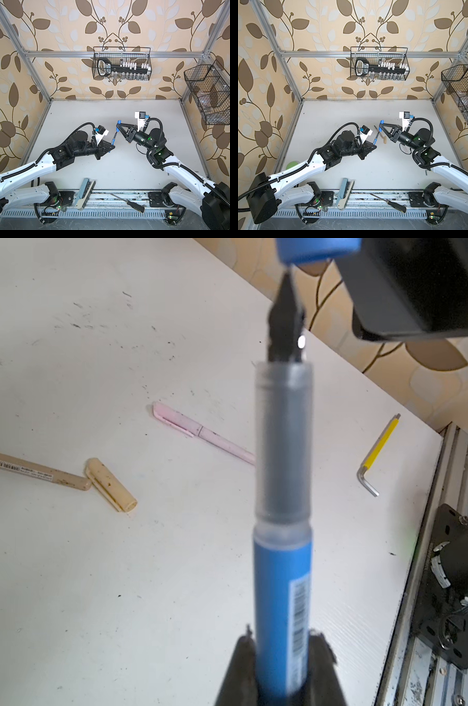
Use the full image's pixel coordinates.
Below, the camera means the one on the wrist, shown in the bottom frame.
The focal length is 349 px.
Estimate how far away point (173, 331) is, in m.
0.483
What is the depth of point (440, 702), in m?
0.342
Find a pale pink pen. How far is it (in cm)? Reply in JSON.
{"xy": [204, 432], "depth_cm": 39.9}
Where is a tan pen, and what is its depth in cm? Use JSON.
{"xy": [20, 468], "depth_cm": 30.1}
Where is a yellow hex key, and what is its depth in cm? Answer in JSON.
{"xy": [375, 453], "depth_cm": 50.5}
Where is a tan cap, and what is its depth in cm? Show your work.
Pixel: (111, 485)
Endpoints: (87, 462), (131, 510)
Apparent span = sqrt((131 - 87)^2 + (510 - 462)^2) = 65 px
Real span ≈ 6.1 cm
Depth = focal length * real span / apparent span = 349 * 6.1 / 65 = 32.8 cm
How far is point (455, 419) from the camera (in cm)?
66.0
